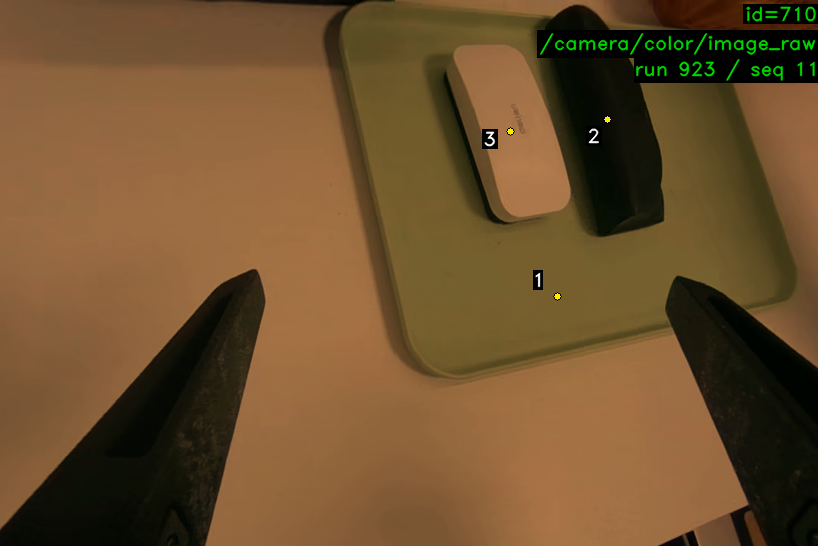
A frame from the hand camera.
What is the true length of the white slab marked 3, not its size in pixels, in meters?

About 0.129 metres.

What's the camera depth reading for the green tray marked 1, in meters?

About 0.389 metres.

